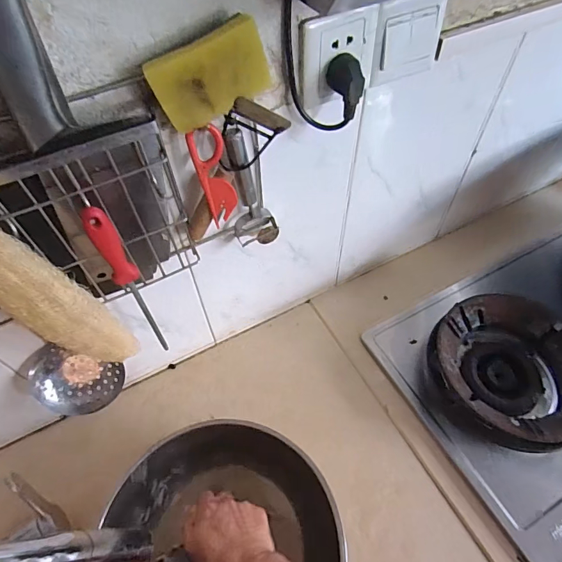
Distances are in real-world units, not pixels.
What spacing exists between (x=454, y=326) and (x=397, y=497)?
269 millimetres

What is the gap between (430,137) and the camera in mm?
585

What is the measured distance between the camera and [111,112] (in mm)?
340

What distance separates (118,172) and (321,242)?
1.185ft

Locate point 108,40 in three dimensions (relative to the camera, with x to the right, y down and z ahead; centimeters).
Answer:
(-12.9, -18.0, 30.0)

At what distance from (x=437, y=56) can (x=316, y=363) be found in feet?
1.537

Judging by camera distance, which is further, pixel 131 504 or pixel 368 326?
pixel 368 326

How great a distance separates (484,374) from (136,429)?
0.561 meters

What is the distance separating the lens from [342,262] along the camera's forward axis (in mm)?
715

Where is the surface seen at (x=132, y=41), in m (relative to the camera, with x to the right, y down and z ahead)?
(-0.114, -0.184, 0.308)

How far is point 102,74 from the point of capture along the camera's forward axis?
0.315 metres

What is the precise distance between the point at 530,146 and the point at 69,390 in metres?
0.869

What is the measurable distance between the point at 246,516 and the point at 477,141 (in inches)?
24.96

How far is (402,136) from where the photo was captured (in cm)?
55.1

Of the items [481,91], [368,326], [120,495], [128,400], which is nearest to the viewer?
[120,495]

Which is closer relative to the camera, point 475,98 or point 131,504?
point 131,504

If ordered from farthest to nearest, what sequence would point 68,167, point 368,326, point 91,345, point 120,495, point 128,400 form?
point 368,326
point 128,400
point 120,495
point 91,345
point 68,167

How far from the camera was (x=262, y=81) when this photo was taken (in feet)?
1.145

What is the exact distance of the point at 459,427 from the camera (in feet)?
1.982

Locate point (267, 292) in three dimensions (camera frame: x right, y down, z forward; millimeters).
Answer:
(-23, 20, 680)

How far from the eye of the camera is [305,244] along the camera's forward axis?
0.618 metres

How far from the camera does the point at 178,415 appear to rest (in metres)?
0.641

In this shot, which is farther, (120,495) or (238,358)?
(238,358)
